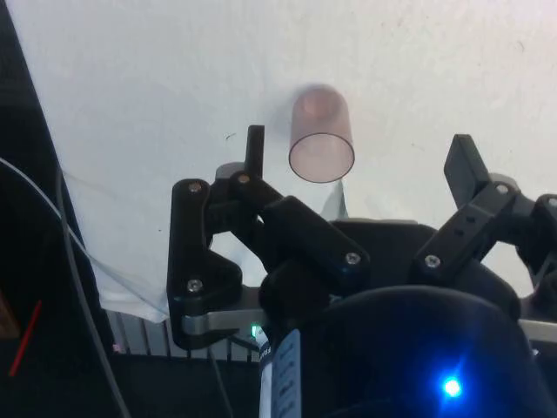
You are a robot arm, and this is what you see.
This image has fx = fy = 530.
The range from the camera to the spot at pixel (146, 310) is 0.915 m.
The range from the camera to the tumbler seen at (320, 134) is 0.537 m.
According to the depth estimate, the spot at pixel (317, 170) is 0.554 m from the camera.
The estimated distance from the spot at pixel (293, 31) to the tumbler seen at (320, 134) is 0.111 m.
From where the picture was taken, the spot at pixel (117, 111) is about 0.631 m away.
